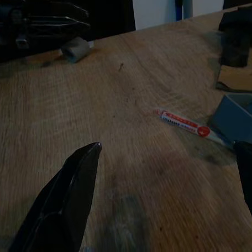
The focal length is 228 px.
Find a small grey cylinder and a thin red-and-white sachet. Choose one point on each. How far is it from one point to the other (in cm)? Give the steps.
Small grey cylinder: at (76, 48), depth: about 32.1 cm
Thin red-and-white sachet: at (186, 122), depth: about 21.2 cm
Offset in the image plane: about 17.1 cm
Depth offset = 32.1 - 21.2 = 10.9 cm
Straight-line distance = sqrt(offset in the image plane^2 + depth offset^2) = sqrt(17.1^2 + 10.9^2) = 20.3 cm
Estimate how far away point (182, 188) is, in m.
0.17
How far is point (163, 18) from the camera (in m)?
0.76
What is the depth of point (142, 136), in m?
0.21
